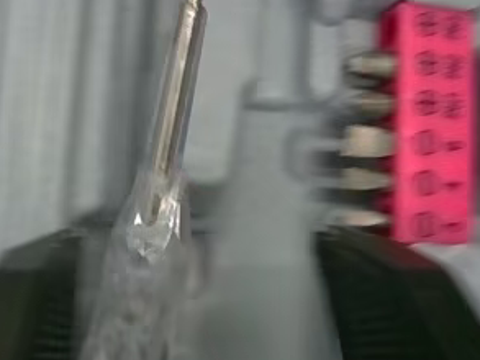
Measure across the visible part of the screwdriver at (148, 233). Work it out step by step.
Physical size ~ 1.1 cm
Edge pixels: (115, 227), (189, 242)
Apparent size = sqrt((189 - 115)**2 + (242 - 227)**2) = 76 px
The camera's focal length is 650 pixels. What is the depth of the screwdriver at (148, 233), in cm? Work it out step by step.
Distance = focal length * physical size / apparent size = 650 * 1.1 / 76 = 9.4 cm
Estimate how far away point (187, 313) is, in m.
0.120
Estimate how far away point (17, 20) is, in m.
0.115
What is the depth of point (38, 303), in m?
0.073
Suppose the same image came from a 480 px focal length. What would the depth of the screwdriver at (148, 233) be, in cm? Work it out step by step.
Distance = focal length * physical size / apparent size = 480 * 1.1 / 76 = 6.9 cm
